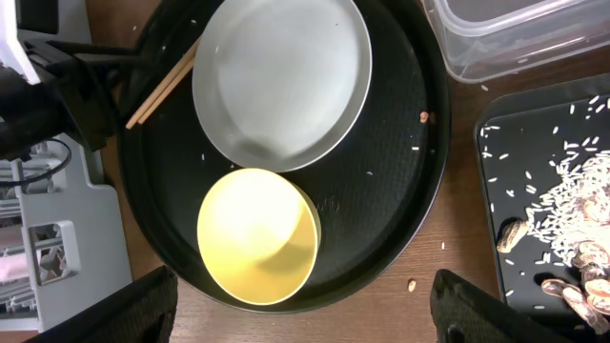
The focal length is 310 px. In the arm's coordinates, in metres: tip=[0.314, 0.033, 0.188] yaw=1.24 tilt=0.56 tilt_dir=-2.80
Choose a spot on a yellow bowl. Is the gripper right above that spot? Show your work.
Yellow bowl: at (257, 237)
Spot straight below the gripper: (382, 209)
Offset right in the picture ≈ -0.122 m
Offset up in the picture ≈ -0.033 m
Picture right, in the arm's axes = (cos(yaw), sin(yaw)) = (cos(1.24), sin(1.24)) = (0.325, 0.946)
Picture up, in the arm's axes = (-sin(yaw), cos(yaw)) = (-0.946, 0.325)
Move = offset right × picture right + offset up × picture up = -0.122 × (0.325, 0.946) + (-0.033) × (-0.946, 0.325) = (-0.008, -0.126) m
Goal = tip + move = (0.314, 0.033) + (-0.008, -0.126) = (0.306, -0.093) m
Distance to move = √((-0.008)² + (-0.126)²) = 0.126 m
Lined up (within 0.02 m)? 0.126 ≥ 0.02, so no
